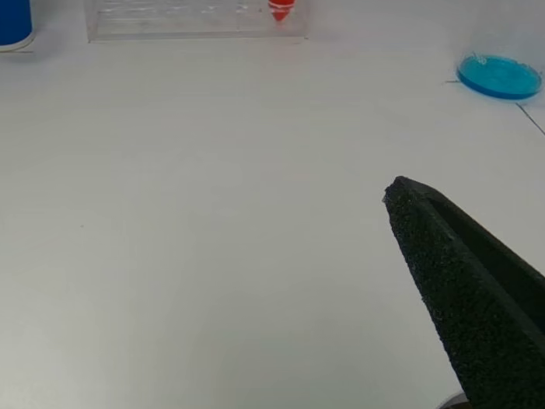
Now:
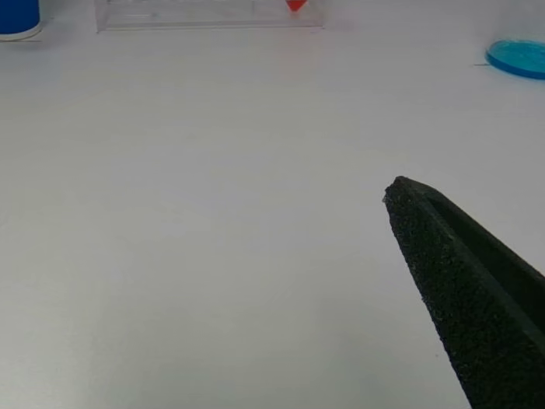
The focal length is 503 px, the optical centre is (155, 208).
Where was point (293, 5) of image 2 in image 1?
[277, 16]
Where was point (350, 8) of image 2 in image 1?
[333, 15]
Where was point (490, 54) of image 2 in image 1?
[461, 71]
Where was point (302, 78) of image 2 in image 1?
[283, 96]
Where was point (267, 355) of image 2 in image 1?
[241, 379]
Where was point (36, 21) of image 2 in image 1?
[29, 31]
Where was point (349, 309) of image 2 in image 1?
[314, 335]
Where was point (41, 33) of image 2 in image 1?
[34, 43]
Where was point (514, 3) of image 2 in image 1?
[483, 26]
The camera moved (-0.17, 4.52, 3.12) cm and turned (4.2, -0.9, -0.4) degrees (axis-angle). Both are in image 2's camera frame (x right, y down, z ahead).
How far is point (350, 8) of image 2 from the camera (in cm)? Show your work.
In image 1: (333, 15)
Lens distortion: small
With the camera's turn undone = (333, 15) rotated by (-4.2, 0.9, 0.4) degrees = (339, 57)
Parallax in y = 57 − 8 = 49 px
Pixels from centre = 57 − 208 = -151 px
Depth = (focal length × move down − pixels from centre × move ahead) / parallax = (503 × 4.52 − (-151) × 3.12) / 49 = (2273.56 − (-471.12)) / 49 = 2744.68 / 49 = 56.0 cm
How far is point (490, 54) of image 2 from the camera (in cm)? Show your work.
In image 1: (461, 71)
Lens distortion: small
With the camera's turn undone = (461, 71) rotated by (-4.2, 0.9, 0.4) degrees = (467, 111)
Parallax in y = 111 − 54 = 57 px
Pixels from centre = 111 − 208 = -97 px
Depth = (focal length × move down − pixels from centre × move ahead) / parallax = (503 × 4.52 − (-97) × 3.12) / 57 = (2273.56 − (-302.64)) / 57 = 2576.2 / 57 = 45.2 cm
